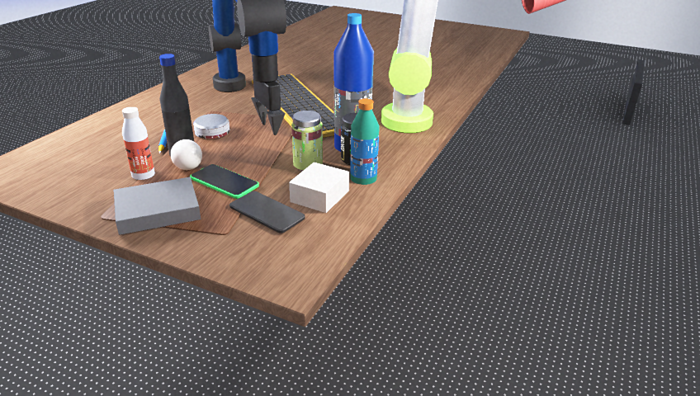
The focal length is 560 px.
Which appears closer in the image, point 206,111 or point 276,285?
point 276,285

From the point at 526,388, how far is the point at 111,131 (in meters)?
1.428

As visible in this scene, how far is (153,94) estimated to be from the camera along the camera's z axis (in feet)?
5.319

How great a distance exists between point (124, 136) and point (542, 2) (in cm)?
94.7

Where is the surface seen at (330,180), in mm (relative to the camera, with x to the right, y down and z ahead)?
(-39, -36, 1123)

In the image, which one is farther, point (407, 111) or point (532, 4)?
point (407, 111)

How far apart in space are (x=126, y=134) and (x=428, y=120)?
71.8cm

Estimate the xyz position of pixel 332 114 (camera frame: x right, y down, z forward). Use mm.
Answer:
(-47, -221, 1477)

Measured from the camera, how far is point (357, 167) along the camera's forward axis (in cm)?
118.7

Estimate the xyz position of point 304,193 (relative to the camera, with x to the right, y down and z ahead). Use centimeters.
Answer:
(-9.1, -0.9, 111.0)

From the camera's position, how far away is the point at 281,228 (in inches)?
41.00

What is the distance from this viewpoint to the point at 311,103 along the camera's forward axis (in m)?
1.538

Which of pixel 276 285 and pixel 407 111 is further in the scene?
pixel 407 111

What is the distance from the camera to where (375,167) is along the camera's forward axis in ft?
3.920

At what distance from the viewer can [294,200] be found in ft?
3.716

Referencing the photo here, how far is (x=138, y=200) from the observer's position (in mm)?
1074

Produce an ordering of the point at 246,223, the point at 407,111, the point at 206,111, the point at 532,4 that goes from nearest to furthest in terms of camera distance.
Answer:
the point at 246,223, the point at 532,4, the point at 407,111, the point at 206,111

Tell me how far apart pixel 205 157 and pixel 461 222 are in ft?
4.950

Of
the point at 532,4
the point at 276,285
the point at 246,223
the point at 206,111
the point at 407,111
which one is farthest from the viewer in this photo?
the point at 206,111

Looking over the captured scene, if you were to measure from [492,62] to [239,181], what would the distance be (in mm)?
1105

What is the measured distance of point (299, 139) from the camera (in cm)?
120.1

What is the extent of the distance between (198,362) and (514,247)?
4.442 feet

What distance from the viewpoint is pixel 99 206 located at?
1117mm
